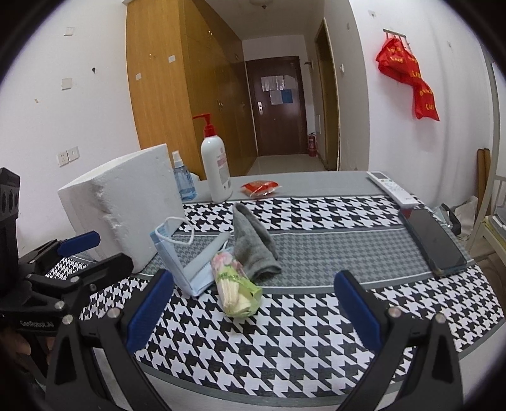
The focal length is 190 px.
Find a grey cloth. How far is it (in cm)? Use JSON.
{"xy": [255, 247], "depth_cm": 22.2}
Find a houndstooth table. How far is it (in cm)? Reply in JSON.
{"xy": [316, 319], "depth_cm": 16.8}
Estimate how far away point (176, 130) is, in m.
1.368
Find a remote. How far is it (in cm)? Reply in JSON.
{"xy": [391, 190], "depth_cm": 34.2}
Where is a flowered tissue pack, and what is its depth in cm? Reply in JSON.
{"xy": [236, 289], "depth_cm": 17.5}
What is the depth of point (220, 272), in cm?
19.0
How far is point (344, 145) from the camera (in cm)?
170.5
